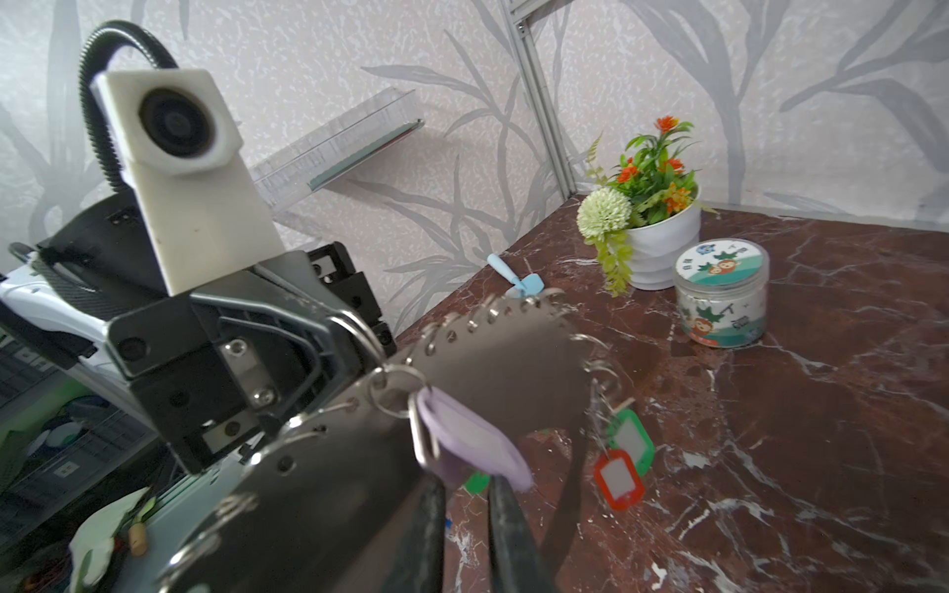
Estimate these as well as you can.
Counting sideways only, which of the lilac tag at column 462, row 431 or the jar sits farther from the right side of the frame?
The lilac tag.

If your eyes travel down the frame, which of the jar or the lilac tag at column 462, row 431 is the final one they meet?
The lilac tag.

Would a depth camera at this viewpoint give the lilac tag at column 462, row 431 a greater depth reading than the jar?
No.

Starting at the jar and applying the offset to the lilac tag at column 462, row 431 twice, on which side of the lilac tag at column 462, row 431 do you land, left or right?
Left.

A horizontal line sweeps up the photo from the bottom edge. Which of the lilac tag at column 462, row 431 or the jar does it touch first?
The lilac tag.

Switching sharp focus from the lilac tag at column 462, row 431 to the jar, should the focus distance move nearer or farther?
Farther.

